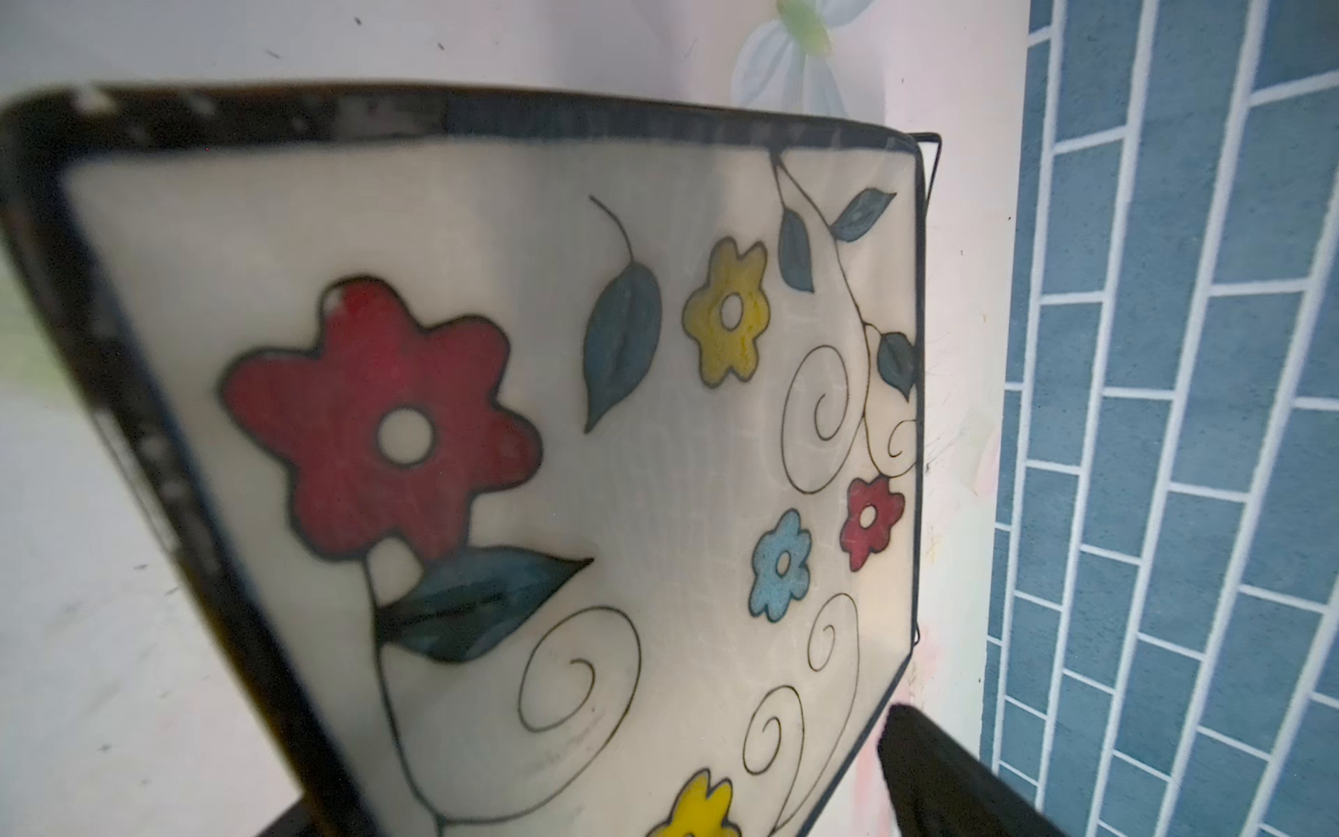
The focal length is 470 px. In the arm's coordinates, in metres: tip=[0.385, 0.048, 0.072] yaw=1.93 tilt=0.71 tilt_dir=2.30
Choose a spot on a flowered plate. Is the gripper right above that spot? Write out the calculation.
Flowered plate: at (495, 356)
Where the gripper would land: (596, 680)
Offset right in the image ≈ -0.016 m
Offset up in the image ≈ 0.068 m
Image right, in the arm's axes = (cos(yaw), sin(yaw)) = (cos(1.93), sin(1.93)) = (-0.352, 0.936)
Image up, in the arm's axes = (-sin(yaw), cos(yaw)) = (-0.936, -0.352)
Move = offset right * image right + offset up * image up = -0.016 * (-0.352, 0.936) + 0.068 * (-0.936, -0.352) = (-0.058, -0.039) m
Target = tip + move = (0.385, 0.048) + (-0.058, -0.039) = (0.327, 0.009) m
Length of the move = sqrt((-0.058)^2 + (-0.039)^2) = 0.070 m
Lined up (within 0.02 m)? 0.070 >= 0.02, so no
